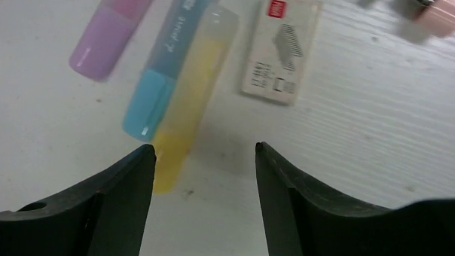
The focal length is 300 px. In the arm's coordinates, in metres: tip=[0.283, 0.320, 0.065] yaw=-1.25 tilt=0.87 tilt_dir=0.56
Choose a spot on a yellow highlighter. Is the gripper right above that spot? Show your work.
Yellow highlighter: pixel (187, 101)
Spot straight below the gripper: (223, 138)
Error right in the image ~ -0.017 m
Error up in the image ~ 0.024 m
Image right, in the arm's axes = (cos(yaw), sin(yaw)) = (cos(-1.25), sin(-1.25)) = (0.315, -0.949)
Image up, in the arm's axes = (-sin(yaw), cos(yaw)) = (0.949, 0.315)
Move = error right * image right + error up * image up = -0.017 * (0.315, -0.949) + 0.024 * (0.949, 0.315) = (0.017, 0.024) m
New position = tip + move = (0.283, 0.320) + (0.017, 0.024) = (0.300, 0.344) m
Length of the move = sqrt(0.017**2 + 0.024**2) = 0.029 m
Lined up (within 0.02 m)? 0.029 >= 0.02, so no
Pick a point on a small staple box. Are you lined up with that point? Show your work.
Small staple box: pixel (280, 48)
Spot straight below the gripper: (223, 138)
Error right in the image ~ 0.036 m
Error up in the image ~ 0.051 m
Image right, in the arm's axes = (cos(yaw), sin(yaw)) = (cos(-1.25), sin(-1.25)) = (0.315, -0.949)
Image up, in the arm's axes = (-sin(yaw), cos(yaw)) = (0.949, 0.315)
Move = error right * image right + error up * image up = 0.036 * (0.315, -0.949) + 0.051 * (0.949, 0.315) = (0.060, -0.018) m
New position = tip + move = (0.283, 0.320) + (0.060, -0.018) = (0.343, 0.302) m
Length of the move = sqrt(0.060**2 + (-0.018)**2) = 0.063 m
Lined up (within 0.02 m)? 0.063 >= 0.02, so no
